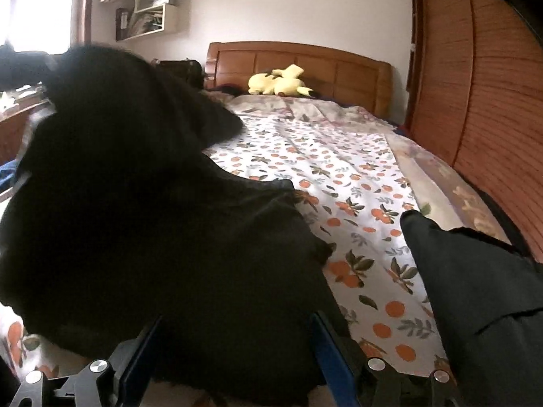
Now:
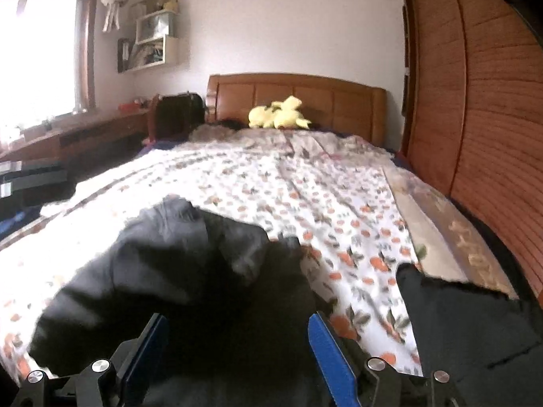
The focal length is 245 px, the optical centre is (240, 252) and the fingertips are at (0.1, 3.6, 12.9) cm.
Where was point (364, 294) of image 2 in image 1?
[365, 240]
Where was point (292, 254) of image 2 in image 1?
[285, 194]
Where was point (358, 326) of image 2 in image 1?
[360, 272]
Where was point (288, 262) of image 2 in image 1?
[281, 203]
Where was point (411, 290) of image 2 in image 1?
[418, 233]
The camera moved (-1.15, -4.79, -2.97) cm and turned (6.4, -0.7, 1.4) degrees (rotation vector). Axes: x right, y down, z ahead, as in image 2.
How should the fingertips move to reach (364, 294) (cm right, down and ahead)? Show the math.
In image 1: (365, 240)
Lens distortion: too large to triangulate
Depth by eye ≈ 32.5 cm
Right of the camera ≈ 18.3 cm
Down from the camera ≈ 6.1 cm
Offset = (right, down, depth) - fingertips = (18.3, 6.1, 32.5) - (0.1, 3.6, 12.9) = (18.2, 2.5, 19.6) cm
Is that point where the fingertips would close? no
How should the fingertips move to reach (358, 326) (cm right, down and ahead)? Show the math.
In image 1: (360, 272)
Lens distortion: too large to triangulate
Depth by eye ≈ 27.3 cm
Right of the camera ≈ 15.0 cm
Down from the camera ≈ 9.4 cm
Offset = (right, down, depth) - fingertips = (15.0, 9.4, 27.3) - (0.1, 3.6, 12.9) = (14.9, 5.8, 14.4) cm
Is that point where the fingertips would close? no
